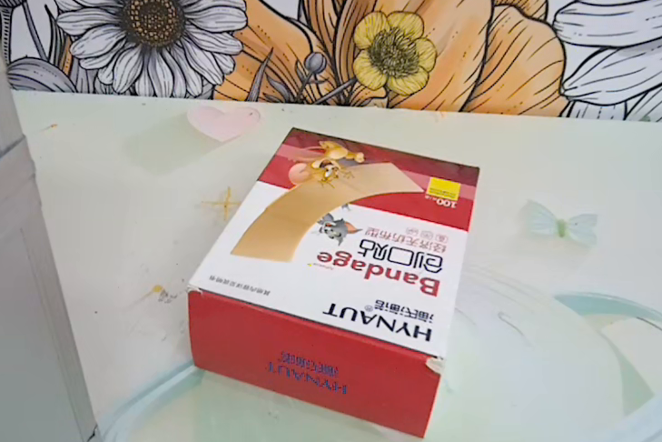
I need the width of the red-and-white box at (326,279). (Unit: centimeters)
Around 10.0 centimeters
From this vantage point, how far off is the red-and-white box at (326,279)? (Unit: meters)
Around 0.245 meters
